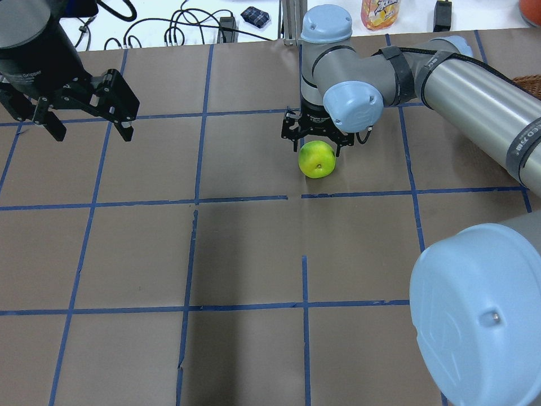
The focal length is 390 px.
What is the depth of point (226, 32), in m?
1.17
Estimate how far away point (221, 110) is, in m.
0.99
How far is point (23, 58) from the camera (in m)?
0.37
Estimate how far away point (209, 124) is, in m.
0.98
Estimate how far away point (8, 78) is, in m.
0.39
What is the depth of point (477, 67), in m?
0.48
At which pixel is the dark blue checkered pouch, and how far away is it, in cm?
(256, 18), 120.7 cm
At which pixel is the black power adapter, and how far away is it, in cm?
(442, 8), 117.4 cm
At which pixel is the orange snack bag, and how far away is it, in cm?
(376, 14), 114.7 cm
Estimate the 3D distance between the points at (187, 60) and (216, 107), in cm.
19.1
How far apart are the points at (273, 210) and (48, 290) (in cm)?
50.1
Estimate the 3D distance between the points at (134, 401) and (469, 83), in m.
0.76
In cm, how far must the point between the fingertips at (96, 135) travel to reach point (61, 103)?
7.5
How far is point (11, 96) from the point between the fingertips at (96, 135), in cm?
9.9
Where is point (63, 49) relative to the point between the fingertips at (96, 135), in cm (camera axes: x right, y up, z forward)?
3.4, 6.2, -13.1
